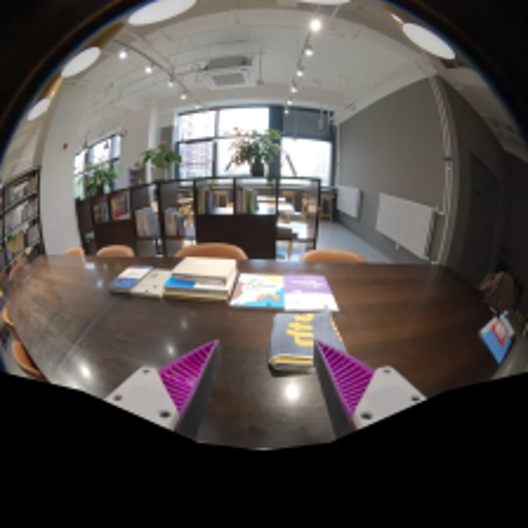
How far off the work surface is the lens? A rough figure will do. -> The camera is at 42 centimeters.
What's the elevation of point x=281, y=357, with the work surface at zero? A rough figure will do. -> It's 4 centimeters up.
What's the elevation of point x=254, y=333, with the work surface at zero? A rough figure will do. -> It's 0 centimeters up.
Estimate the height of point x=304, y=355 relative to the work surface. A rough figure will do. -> It's 3 centimeters up.
